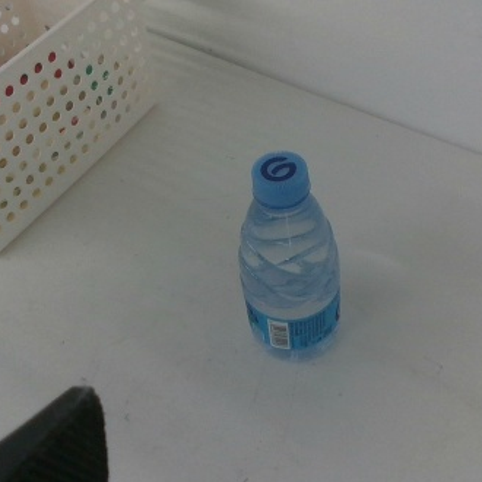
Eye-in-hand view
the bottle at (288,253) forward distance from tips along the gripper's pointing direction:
26.1 cm
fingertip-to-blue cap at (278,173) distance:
24.7 cm
